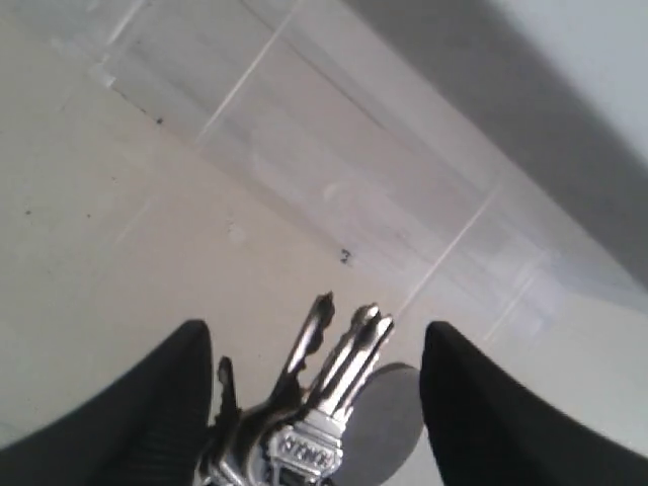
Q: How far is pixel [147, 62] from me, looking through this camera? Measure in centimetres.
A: 24.1 centimetres
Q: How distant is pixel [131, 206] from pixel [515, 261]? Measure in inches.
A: 9.3 inches
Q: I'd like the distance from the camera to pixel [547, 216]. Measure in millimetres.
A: 332 millimetres
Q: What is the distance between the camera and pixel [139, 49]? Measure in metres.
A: 0.239 metres
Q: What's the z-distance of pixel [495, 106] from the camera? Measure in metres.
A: 0.311 metres
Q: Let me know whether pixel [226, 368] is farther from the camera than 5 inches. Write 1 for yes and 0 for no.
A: 1
